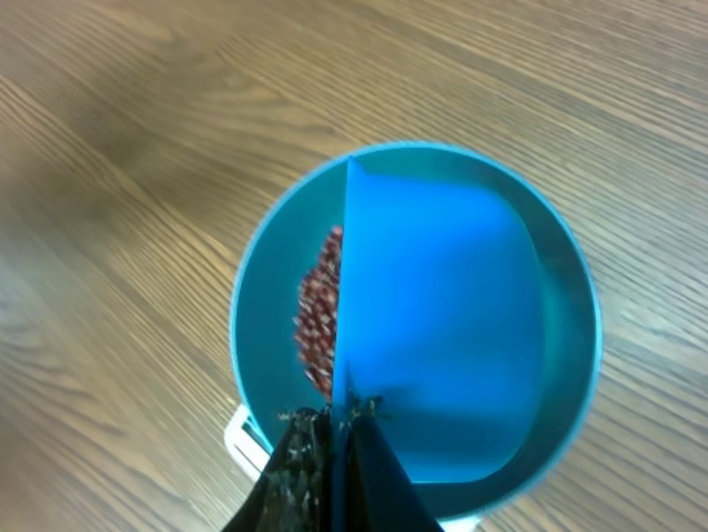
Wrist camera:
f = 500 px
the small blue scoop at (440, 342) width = 4.5 cm
